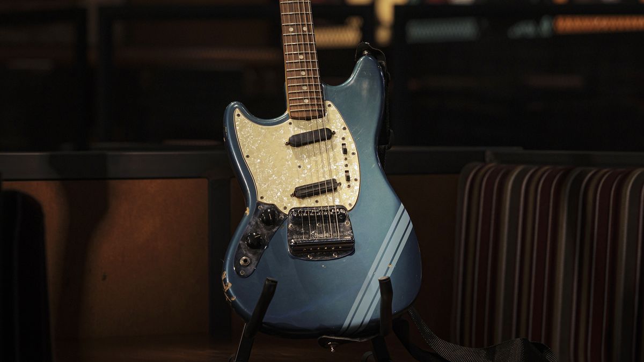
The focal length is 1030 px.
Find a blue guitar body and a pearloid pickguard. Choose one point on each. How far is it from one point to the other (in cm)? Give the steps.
Blue guitar body: at (370, 223), depth ≈ 165.0 cm
Pearloid pickguard: at (287, 160), depth ≈ 167.2 cm
Offset in the image plane ≈ 16.7 cm
Depth offset = 167.2 - 165.0 = 2.2 cm
Total distance = sqrt(offset in the image plane^2 + depth offset^2) = sqrt(16.7^2 + 2.2^2) = 16.8 cm
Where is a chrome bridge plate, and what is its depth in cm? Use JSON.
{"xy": [320, 233], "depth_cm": 163.3}
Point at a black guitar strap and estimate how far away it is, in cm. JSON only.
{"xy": [385, 126], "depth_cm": 177.2}
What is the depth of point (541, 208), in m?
1.928
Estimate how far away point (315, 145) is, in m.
1.687
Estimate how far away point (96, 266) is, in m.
2.076
